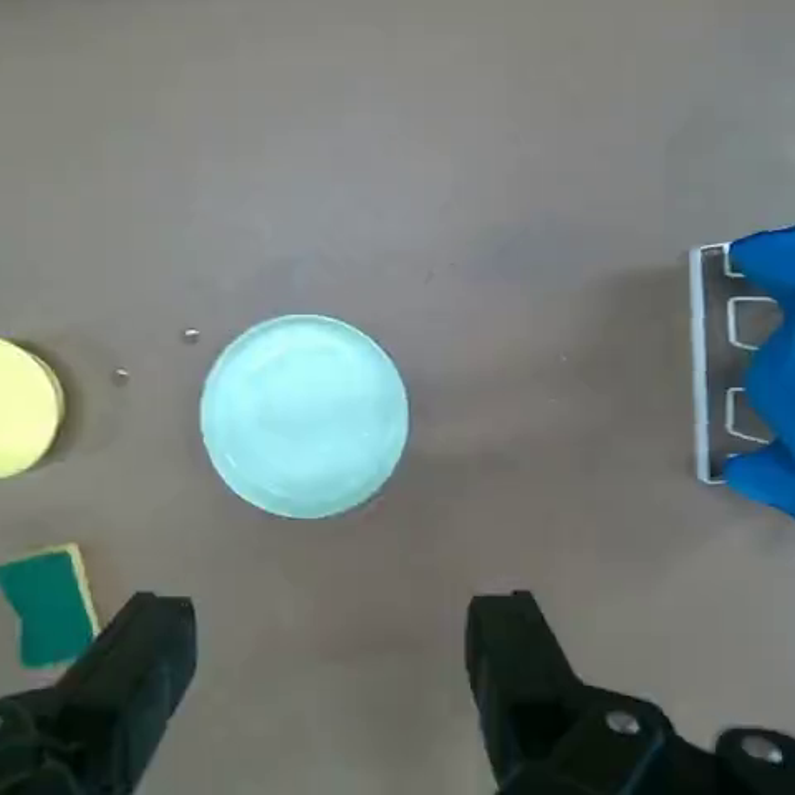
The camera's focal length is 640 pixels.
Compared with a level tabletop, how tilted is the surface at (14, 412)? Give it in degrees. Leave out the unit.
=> 1
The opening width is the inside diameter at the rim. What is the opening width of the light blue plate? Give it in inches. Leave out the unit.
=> 7
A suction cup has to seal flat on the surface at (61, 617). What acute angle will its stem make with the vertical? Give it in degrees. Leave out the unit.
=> 2
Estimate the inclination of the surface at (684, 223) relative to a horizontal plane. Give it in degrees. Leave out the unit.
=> 0
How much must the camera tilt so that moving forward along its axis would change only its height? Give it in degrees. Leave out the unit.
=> 10
